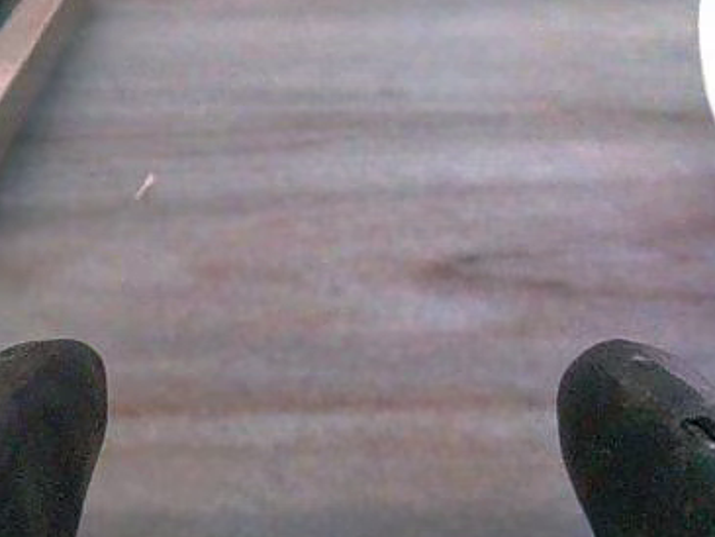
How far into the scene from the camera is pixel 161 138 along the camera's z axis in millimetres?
192

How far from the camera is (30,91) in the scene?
0.190 metres

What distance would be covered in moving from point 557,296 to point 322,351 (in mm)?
49

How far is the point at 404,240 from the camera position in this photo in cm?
16.8

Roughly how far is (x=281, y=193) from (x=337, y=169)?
0.016 metres

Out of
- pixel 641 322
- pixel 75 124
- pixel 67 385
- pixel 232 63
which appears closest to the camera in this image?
pixel 67 385

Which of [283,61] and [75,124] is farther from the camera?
[283,61]

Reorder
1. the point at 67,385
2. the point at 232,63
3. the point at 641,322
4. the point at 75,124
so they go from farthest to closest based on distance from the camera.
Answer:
the point at 232,63 > the point at 75,124 > the point at 641,322 > the point at 67,385

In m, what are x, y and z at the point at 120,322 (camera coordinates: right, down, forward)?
(-0.043, 0.010, 0.142)

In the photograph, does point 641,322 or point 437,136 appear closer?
point 641,322

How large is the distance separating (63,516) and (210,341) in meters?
0.057

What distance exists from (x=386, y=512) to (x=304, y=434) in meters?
0.019

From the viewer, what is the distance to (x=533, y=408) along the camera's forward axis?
0.135 meters

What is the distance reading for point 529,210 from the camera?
7.06 inches

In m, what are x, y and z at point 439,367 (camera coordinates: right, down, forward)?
(0.014, 0.017, 0.140)

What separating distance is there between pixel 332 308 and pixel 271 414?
0.093 feet

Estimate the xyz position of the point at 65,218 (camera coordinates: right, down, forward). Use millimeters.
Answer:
(-62, -11, 164)

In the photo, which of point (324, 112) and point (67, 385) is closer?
point (67, 385)

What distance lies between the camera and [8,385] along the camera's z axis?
78 mm

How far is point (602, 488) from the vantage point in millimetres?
91

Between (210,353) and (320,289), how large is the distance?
0.027 meters

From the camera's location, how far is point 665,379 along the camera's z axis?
0.289 ft

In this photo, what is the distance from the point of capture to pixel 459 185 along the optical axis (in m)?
0.185
